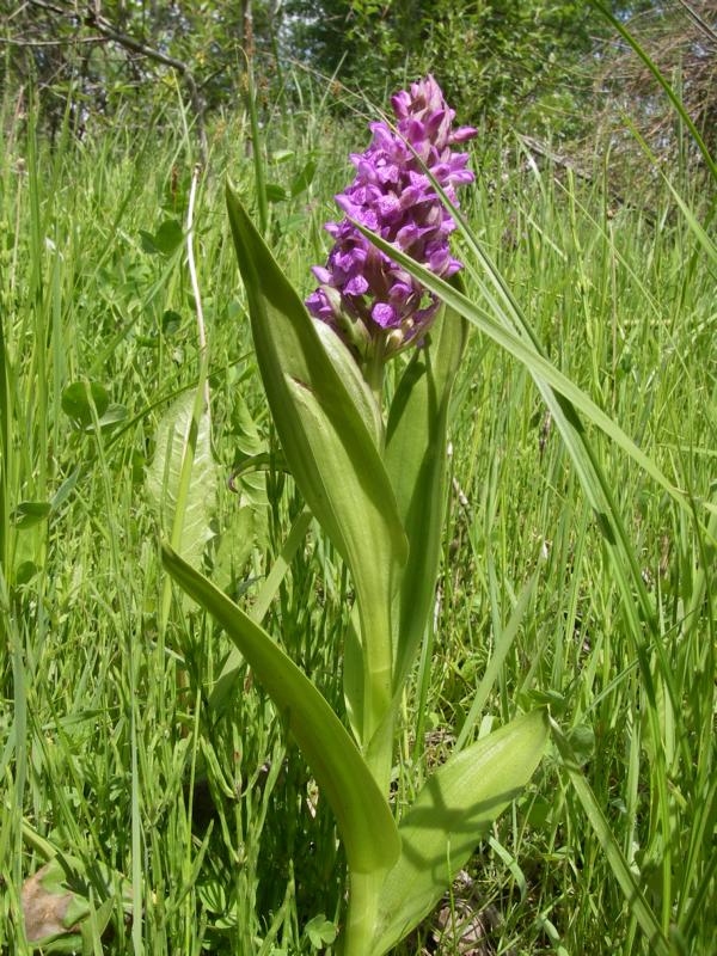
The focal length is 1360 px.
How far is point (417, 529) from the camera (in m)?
0.377
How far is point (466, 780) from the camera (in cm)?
35.6
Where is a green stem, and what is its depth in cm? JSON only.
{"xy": [377, 368], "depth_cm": 39.2}
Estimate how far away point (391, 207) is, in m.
0.384
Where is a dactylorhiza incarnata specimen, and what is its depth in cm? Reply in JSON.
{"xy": [397, 221], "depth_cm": 39.0}
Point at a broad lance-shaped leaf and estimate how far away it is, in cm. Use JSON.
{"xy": [328, 446], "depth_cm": 34.5}
